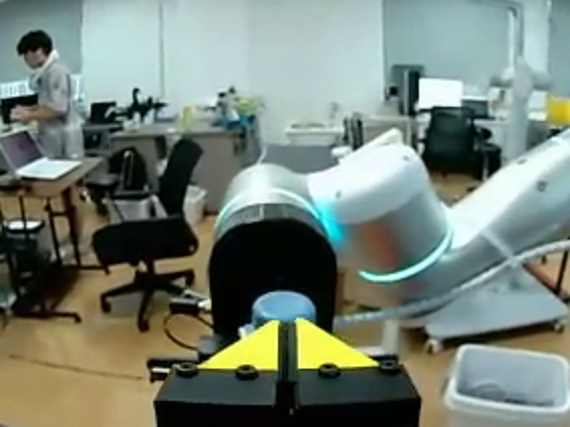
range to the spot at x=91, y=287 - 2.40m
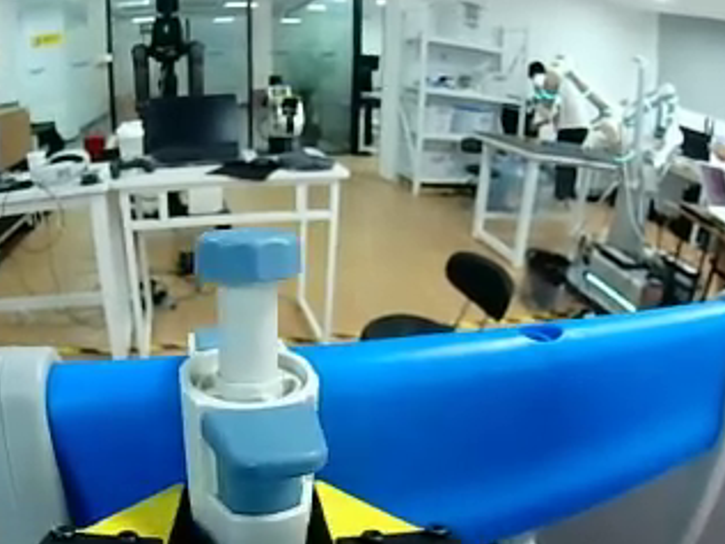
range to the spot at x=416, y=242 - 3.29m
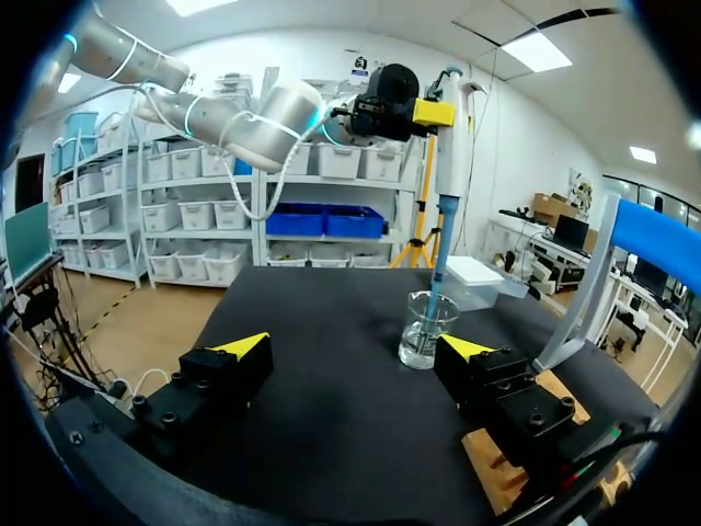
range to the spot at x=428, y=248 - 2.33m
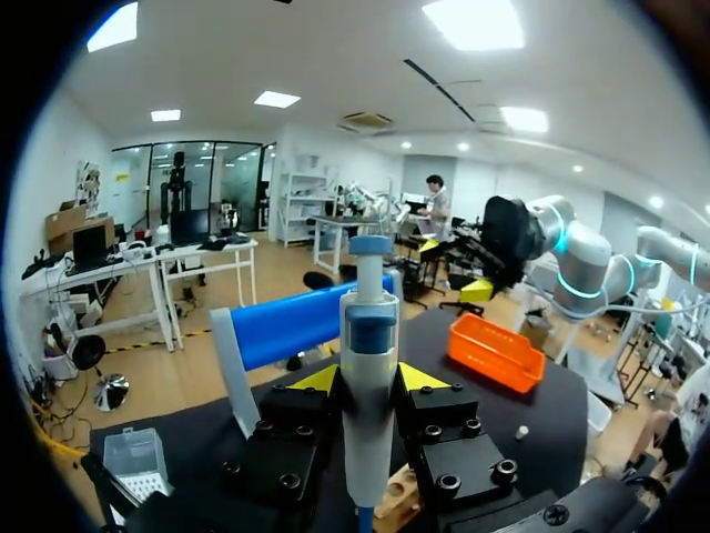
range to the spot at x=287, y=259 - 3.74m
